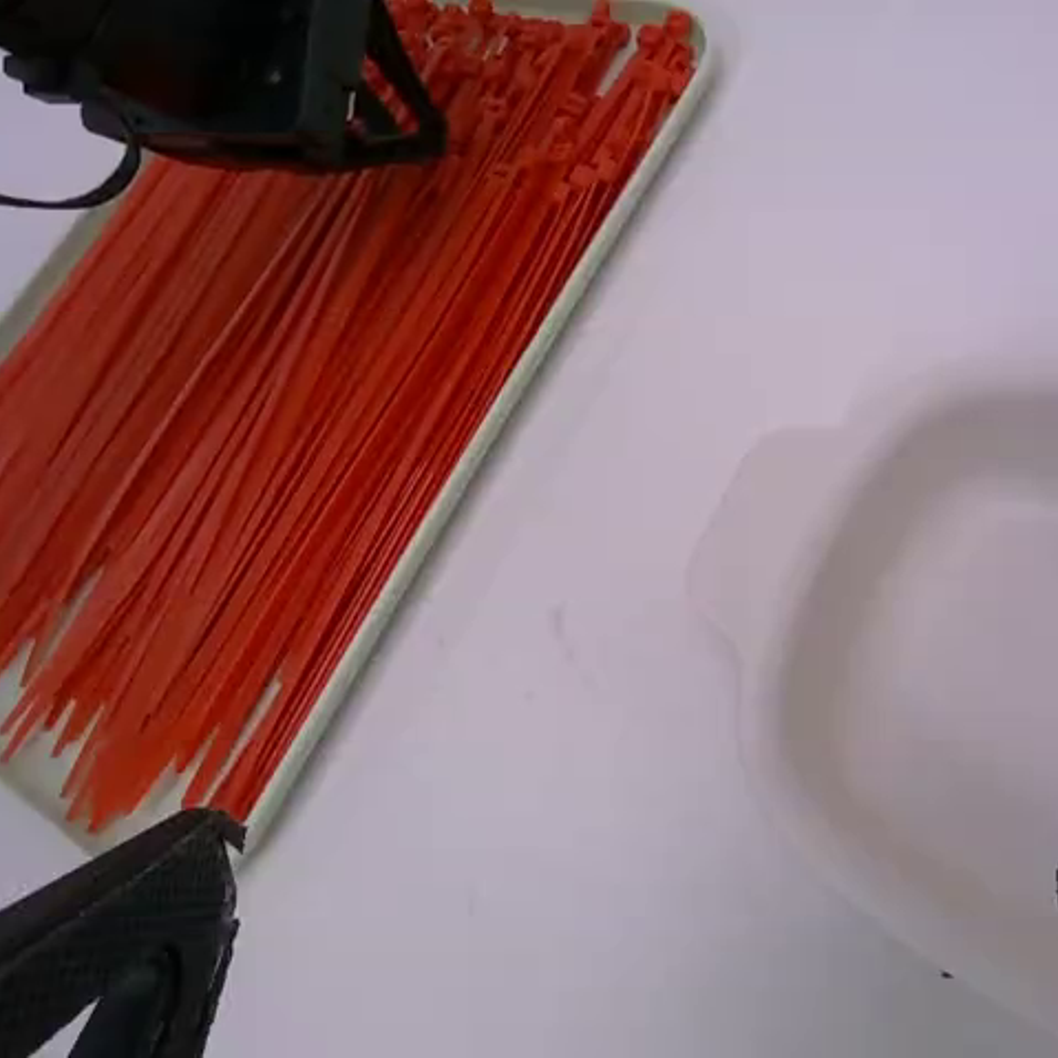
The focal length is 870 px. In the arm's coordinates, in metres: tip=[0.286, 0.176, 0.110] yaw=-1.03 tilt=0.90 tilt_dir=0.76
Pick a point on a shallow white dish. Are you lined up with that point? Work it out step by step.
Shallow white dish: at (1010, 599)
Spot straight below the gripper: (807, 895)
Offset right in the picture ~ 0.061 m
Offset up in the picture ~ 0.073 m
Picture right, in the arm's axes = (cos(yaw), sin(yaw)) = (cos(-1.03), sin(-1.03)) = (0.515, -0.857)
Picture up, in the arm's axes = (-sin(yaw), cos(yaw)) = (0.857, 0.515)
Move = offset right * picture right + offset up * picture up = 0.061 * (0.515, -0.857) + 0.073 * (0.857, 0.515) = (0.094, -0.015) m
New position = tip + move = (0.286, 0.176) + (0.094, -0.015) = (0.380, 0.161) m
Distance to move = sqrt(0.094**2 + (-0.015)**2) = 0.095 m
Lined up (within 0.02 m)? 0.095 >= 0.02, so no
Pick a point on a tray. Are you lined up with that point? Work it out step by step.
Tray: at (38, 776)
Spot straight below the gripper: (807, 895)
Offset right in the picture ~ -0.263 m
Offset up in the picture ~ 0.041 m
Picture right, in the arm's axes = (cos(yaw), sin(yaw)) = (cos(-1.03), sin(-1.03)) = (0.515, -0.857)
Picture up, in the arm's axes = (-sin(yaw), cos(yaw)) = (0.857, 0.515)
Move = offset right * picture right + offset up * picture up = -0.263 * (0.515, -0.857) + 0.041 * (0.857, 0.515) = (-0.100, 0.247) m
New position = tip + move = (0.286, 0.176) + (-0.100, 0.247) = (0.186, 0.423) m
Distance to move = sqrt((-0.100)**2 + 0.247**2) = 0.266 m
Lined up (within 0.02 m)? 0.266 >= 0.02, so no
